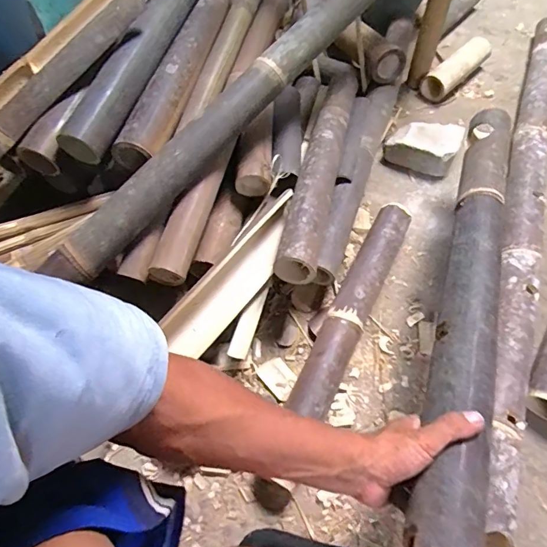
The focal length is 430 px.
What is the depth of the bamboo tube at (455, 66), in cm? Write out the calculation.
Edges: (423, 98), (488, 40)
Real size ≈ 23.1 cm
Size in pixels = √((488 - 423)² + (98 - 40)²) = 87 px
Distance from the camera = focal length × real size / size in pixels = 430 × 23.1 / 87 = 114.2 cm
